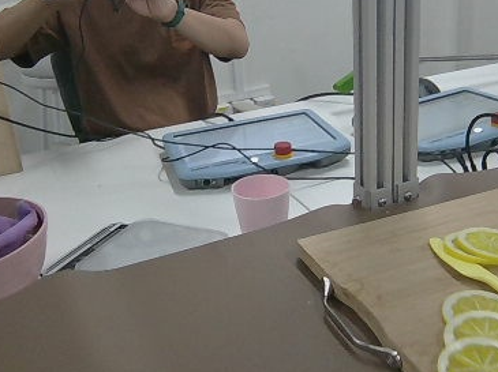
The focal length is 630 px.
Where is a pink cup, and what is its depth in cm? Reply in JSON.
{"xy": [261, 195], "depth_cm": 83.9}
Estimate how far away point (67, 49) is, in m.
1.550
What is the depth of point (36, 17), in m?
1.369
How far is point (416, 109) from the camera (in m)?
0.655
